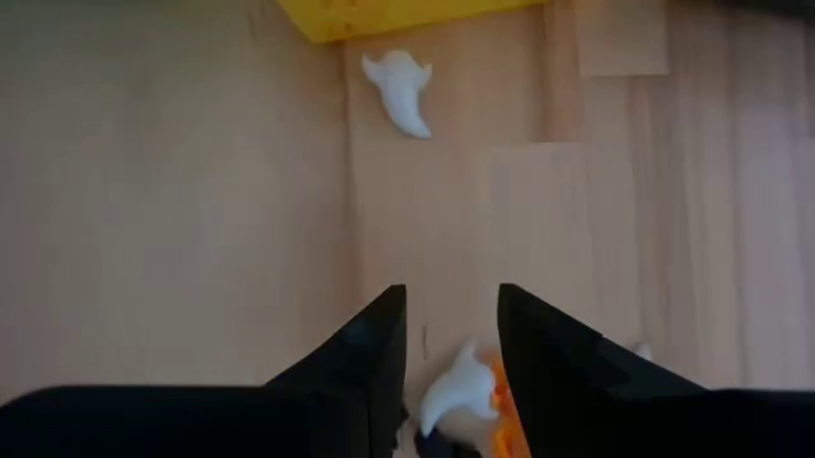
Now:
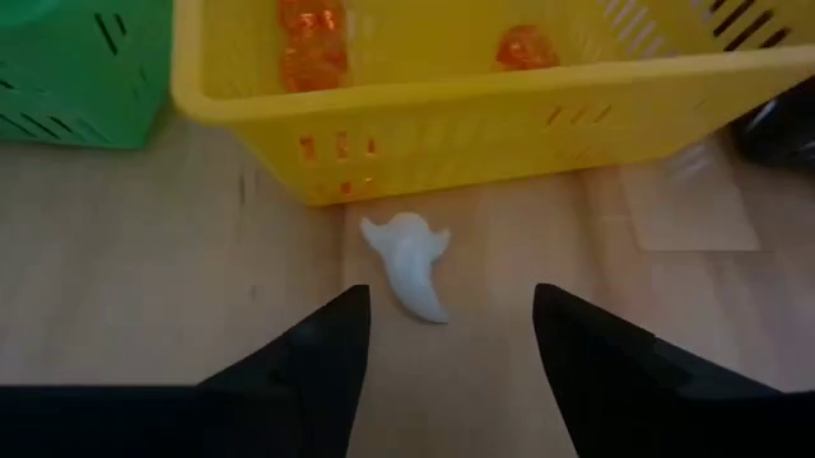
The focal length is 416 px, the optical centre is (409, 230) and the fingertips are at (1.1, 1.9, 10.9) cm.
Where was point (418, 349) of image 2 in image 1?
[409, 158]
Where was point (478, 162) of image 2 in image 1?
[457, 4]
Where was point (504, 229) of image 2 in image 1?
[475, 61]
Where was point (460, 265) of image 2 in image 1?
[441, 94]
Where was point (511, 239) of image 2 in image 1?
[479, 71]
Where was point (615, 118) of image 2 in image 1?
out of view
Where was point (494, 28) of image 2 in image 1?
out of view
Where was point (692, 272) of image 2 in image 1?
[615, 97]
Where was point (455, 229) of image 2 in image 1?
[436, 63]
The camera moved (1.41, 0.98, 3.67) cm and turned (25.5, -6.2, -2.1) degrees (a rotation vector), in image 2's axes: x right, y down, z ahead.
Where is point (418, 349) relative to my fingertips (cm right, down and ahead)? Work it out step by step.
Same point in image 1: (409, 158)
Lens distortion: small
Corrected for the turn = (409, 158) rotated by (-25.5, 6.2, 2.1) degrees = (455, 348)
Disparity in x = 455 - 418 = 37 px
Pixels from centre = 455 - 409 = 46 px
Depth = (focal length * move right - pixels from centre * move ahead) / disparity = (416 * 1.41 - 46 * 3.67) / 37 = (586.56 - 168.82) / 37 = 417.74 / 37 = 11.3 cm
Right of the camera = (x - centre x) * depth / focal length = (418 - 409) * 11.3 / 416 = 0.2 cm
Down from the camera = (y - centre y) * depth / focal length = (349 - 230) * 11.3 / 416 = 3.2 cm
Offset = (right, down, depth) - fingertips = (0.2, 3.2, 11.3) - (1.1, 1.9, 10.9) = (-0.9, 1.3, 0.4) cm
Between the fingers? maybe
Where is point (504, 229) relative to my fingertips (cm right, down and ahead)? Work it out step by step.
Same point in image 1: (475, 61)
Lens distortion: small, but the point shifts too little to triangulate reliably
Estimated depth ~ 12.9 cm
Right of the camera = (x - centre x) * depth / focal length = (504 - 409) * 12.9 / 416 = 2.9 cm
Down from the camera = (y - centre y) * depth / focal length = (229 - 230) * 12.9 / 416 = 0.0 cm
Offset = (right, down, depth) - fingertips = (2.9, 0.0, 12.9) - (1.1, 1.9, 10.9) = (1.8, -1.9, 2.0) cm
Between the fingers? no
